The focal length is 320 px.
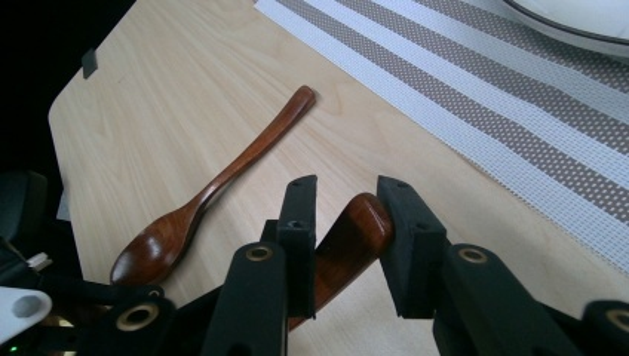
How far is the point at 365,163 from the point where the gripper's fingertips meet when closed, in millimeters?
70

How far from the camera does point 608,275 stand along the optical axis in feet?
0.388

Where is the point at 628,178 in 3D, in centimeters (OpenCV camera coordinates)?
(12.2, 0.0, 12.4)

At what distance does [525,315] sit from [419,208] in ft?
0.109

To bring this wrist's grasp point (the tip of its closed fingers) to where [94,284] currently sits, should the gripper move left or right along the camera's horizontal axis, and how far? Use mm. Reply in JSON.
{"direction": "left", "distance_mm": 118}

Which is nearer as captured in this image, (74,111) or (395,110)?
(395,110)

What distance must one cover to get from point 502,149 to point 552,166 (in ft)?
0.068

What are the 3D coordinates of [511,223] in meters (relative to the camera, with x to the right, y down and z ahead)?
(0.085, 0.020, 0.138)

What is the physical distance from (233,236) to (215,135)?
0.082 meters

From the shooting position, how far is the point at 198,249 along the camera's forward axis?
8.42 inches

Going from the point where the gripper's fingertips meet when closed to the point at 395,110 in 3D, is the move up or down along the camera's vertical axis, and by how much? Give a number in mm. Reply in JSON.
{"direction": "up", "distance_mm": 44}

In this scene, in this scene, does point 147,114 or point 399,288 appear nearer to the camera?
point 399,288

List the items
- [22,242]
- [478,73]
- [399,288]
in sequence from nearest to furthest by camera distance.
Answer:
[399,288]
[478,73]
[22,242]

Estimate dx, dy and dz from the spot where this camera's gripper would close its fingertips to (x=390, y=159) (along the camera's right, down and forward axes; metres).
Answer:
(0.032, -0.016, 0.060)

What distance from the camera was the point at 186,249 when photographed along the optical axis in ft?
0.714

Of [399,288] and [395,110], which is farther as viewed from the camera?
[395,110]

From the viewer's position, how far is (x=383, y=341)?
0.145 meters

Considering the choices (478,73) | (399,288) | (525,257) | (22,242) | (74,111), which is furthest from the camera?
(74,111)

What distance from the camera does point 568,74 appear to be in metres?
0.145

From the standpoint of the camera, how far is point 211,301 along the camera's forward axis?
6.6 centimetres

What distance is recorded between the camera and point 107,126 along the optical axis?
0.323 m

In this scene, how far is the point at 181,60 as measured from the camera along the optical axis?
299 millimetres

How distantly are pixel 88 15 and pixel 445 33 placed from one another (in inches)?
17.31

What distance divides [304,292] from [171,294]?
0.565 feet

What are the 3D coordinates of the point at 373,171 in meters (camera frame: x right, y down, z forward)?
(0.032, -0.003, 0.175)

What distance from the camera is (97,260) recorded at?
0.260 m

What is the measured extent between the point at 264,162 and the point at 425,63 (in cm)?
11.4
